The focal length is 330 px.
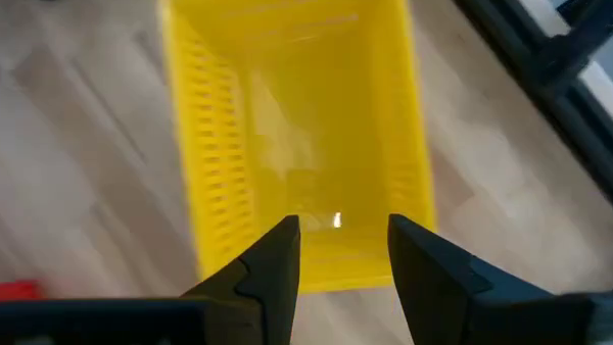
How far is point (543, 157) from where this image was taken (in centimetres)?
21.2

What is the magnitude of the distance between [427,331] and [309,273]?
0.099 m

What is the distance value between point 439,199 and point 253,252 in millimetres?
178

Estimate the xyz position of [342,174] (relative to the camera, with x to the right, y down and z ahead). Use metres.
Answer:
(0.025, 0.001, 0.226)

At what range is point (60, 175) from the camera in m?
0.254

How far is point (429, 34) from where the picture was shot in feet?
0.709

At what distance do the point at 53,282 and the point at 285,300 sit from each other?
10.62 inches

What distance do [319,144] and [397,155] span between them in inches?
2.24

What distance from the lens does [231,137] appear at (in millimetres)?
218

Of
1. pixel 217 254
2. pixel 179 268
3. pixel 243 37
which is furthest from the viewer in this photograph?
pixel 179 268

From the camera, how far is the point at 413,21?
0.711ft

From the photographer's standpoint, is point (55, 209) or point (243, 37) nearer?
point (243, 37)

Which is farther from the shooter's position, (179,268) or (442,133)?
(179,268)

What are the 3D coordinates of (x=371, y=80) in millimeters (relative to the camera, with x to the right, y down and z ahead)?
(43, -61, 219)

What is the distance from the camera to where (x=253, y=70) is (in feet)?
0.756

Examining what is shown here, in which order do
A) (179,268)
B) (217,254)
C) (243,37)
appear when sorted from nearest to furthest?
(217,254) < (243,37) < (179,268)

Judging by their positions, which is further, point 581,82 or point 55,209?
point 55,209

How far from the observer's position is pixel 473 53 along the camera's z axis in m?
0.213

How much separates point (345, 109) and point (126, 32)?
17.0 cm

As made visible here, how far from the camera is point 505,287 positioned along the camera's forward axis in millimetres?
61

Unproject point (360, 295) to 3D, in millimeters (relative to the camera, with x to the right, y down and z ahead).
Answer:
(38, 87, 232)

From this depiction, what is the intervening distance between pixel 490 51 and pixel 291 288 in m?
0.208

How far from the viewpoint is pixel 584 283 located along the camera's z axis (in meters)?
0.213
